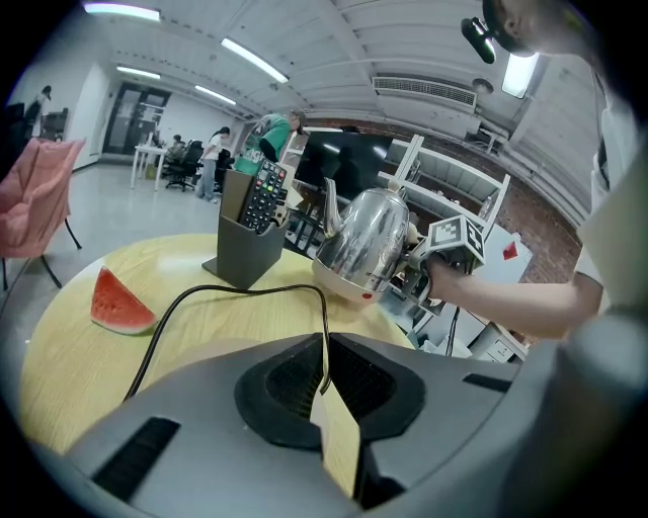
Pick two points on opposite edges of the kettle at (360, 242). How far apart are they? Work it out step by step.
Actual size ~ 13.7 cm
Endpoints: (326, 238), (404, 249)
Size in pixels = sqrt((404 - 326)**2 + (249 - 238)**2) = 79 px
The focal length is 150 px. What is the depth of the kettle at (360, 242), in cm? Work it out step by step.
Depth = focal length * actual size / size in pixels = 150 * 13.7 / 79 = 26.0 cm
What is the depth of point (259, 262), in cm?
24.8
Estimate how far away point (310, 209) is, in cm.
195.5
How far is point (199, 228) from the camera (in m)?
1.655
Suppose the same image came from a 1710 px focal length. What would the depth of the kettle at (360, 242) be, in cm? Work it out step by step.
Depth = focal length * actual size / size in pixels = 1710 * 13.7 / 79 = 296.5 cm
